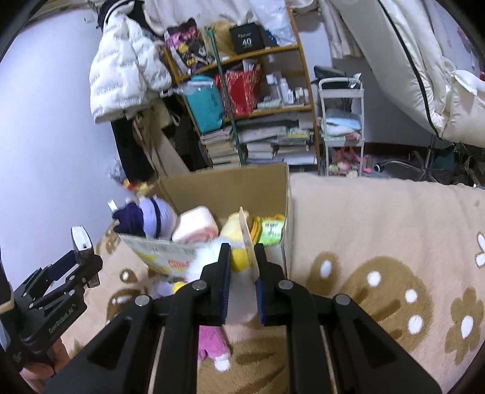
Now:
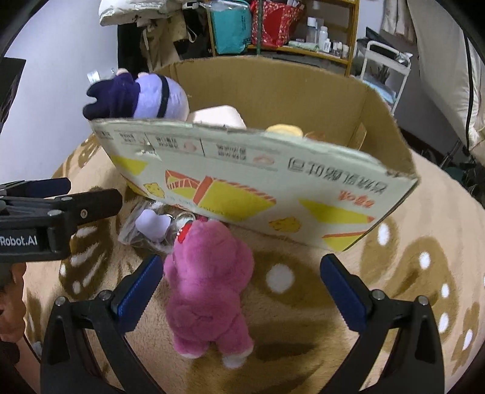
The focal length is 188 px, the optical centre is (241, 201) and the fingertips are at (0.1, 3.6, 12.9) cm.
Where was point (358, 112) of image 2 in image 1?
[284, 186]
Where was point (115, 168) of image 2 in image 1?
[138, 258]
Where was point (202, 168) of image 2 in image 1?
[182, 258]
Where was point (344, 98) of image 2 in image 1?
[272, 181]
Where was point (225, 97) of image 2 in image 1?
[199, 198]
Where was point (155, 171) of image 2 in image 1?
[162, 260]
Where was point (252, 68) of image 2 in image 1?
[209, 177]
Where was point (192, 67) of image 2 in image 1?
[172, 182]
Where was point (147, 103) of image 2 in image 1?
[149, 221]
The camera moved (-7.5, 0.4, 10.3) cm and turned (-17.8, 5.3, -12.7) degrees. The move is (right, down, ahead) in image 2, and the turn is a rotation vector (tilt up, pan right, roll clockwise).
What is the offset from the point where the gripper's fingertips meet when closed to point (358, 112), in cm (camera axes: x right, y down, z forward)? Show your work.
Same point in image 1: (284, 186)
Lens distortion: too large to triangulate
Estimated depth ≈ 16.4 cm
Right of the camera ≈ 13.2 cm
Down from the camera ≈ -10.0 cm
From the fingertips = (right, down, depth) - fingertips = (13.2, -10.0, 16.4) - (0.1, 3.6, 12.9) = (13.1, -13.6, 3.5) cm
Is that point where the fingertips would close? no
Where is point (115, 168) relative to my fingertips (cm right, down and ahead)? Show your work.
Same point in image 1: (138, 258)
Lens distortion: too large to triangulate
Estimated depth ≈ 22.7 cm
Right of the camera ≈ -18.6 cm
Down from the camera ≈ -4.8 cm
From the fingertips = (right, down, depth) - fingertips = (-18.6, -4.8, 22.7) - (0.1, 3.6, 12.9) = (-18.7, -8.4, 9.8) cm
Is that point where the fingertips would close? no
